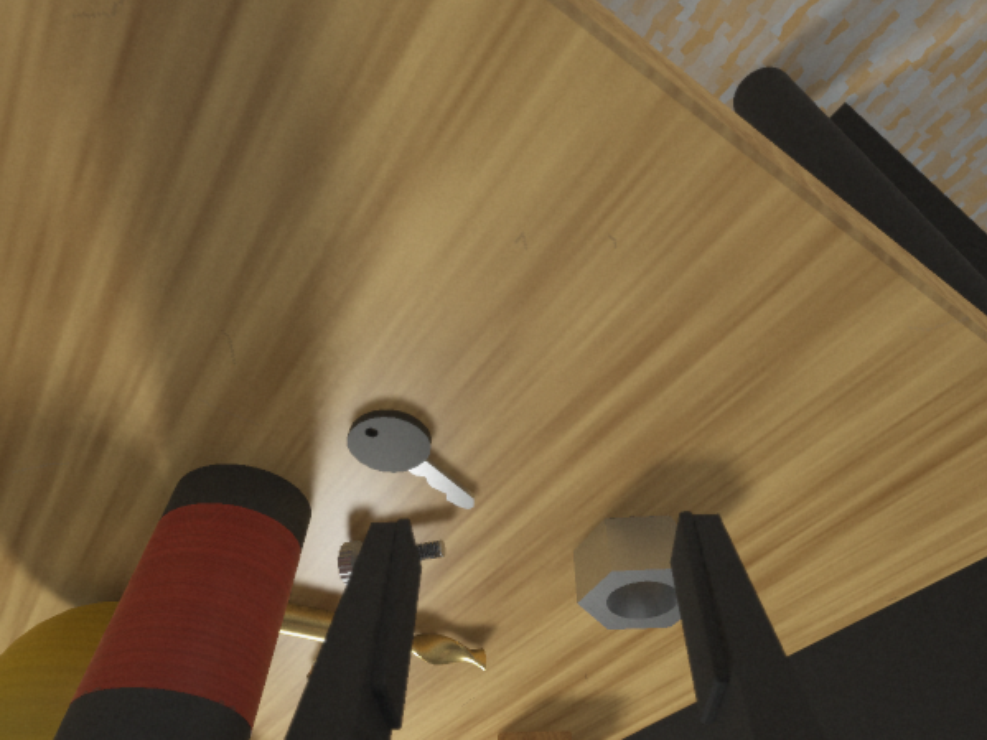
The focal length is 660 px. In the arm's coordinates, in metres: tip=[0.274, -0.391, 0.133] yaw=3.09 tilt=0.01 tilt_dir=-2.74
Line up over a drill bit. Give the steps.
Drill bit: pixel (424, 645)
Where the gripper would land: (534, 297)
Gap right in the picture ≈ -0.050 m
Gap up in the picture ≈ -0.169 m
Picture right, in the arm's axes = (cos(yaw), sin(yaw)) = (cos(3.09), sin(3.09)) = (-0.999, 0.052)
Picture up, in the arm's axes = (-sin(yaw), cos(yaw)) = (-0.052, -0.999)
Move = gap right × picture right + gap up × picture up = -0.050 × (-0.999, 0.052) + (-0.169) × (-0.052, -0.999) = (0.059, 0.166) m
New position = tip + move = (0.274, -0.391) + (0.059, 0.166) = (0.333, -0.225) m
Distance to move = √(0.059² + 0.166²) = 0.176 m
Lined up before the move (within 0.02 m)? 0.176 ≥ 0.02, so no
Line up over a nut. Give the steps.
Nut: pixel (623, 562)
Where the gripper would land: (534, 297)
Gap right in the picture ≈ 0.026 m
Gap up in the picture ≈ -0.095 m
Picture right, in the arm's axes = (cos(yaw), sin(yaw)) = (cos(3.09), sin(3.09)) = (-0.999, 0.052)
Picture up, in the arm's axes = (-sin(yaw), cos(yaw)) = (-0.052, -0.999)
Move = gap right × picture right + gap up × picture up = 0.026 × (-0.999, 0.052) + (-0.095) × (-0.052, -0.999) = (-0.021, 0.096) m
New position = tip + move = (0.274, -0.391) + (-0.021, 0.096) = (0.253, -0.295) m
Distance to move = √((-0.021)² + 0.096²) = 0.098 m
Lined up before the move (within 0.02 m)? 0.098 ≥ 0.02, so no
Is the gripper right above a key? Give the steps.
Key: pixel (402, 450)
Where the gripper would land: (534, 297)
Gap right in the picture ≈ -0.041 m
Gap up in the picture ≈ -0.053 m
Picture right, in the arm's axes = (cos(yaw), sin(yaw)) = (cos(3.09), sin(3.09)) = (-0.999, 0.052)
Picture up, in the arm's axes = (-sin(yaw), cos(yaw)) = (-0.052, -0.999)
Move = gap right × picture right + gap up × picture up = -0.041 × (-0.999, 0.052) + (-0.053) × (-0.052, -0.999) = (0.044, 0.051) m
New position = tip + move = (0.274, -0.391) + (0.044, 0.051) = (0.318, -0.340) m
Distance to move = √(0.044² + 0.051²) = 0.067 m
Lined up (within 0.02 m)? 0.067 ≥ 0.02, so no
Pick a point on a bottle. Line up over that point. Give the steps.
Bottle: pixel (198, 613)
Where the gripper would land: (534, 297)
Gap right in the picture ≈ -0.090 m
Gap up in the picture ≈ -0.062 m
Picture right, in the arm's axes = (cos(yaw), sin(yaw)) = (cos(3.09), sin(3.09)) = (-0.999, 0.052)
Picture up, in the arm's axes = (-sin(yaw), cos(yaw)) = (-0.052, -0.999)
Move = gap right × picture right + gap up × picture up = -0.090 × (-0.999, 0.052) + (-0.062) × (-0.052, -0.999) = (0.093, 0.057) m
New position = tip + move = (0.274, -0.391) + (0.093, 0.057) = (0.367, -0.334) m
Distance to move = √(0.093² + 0.057²) = 0.109 m
Lined up before the move (within 0.02 m)? 0.109 ≥ 0.02, so no
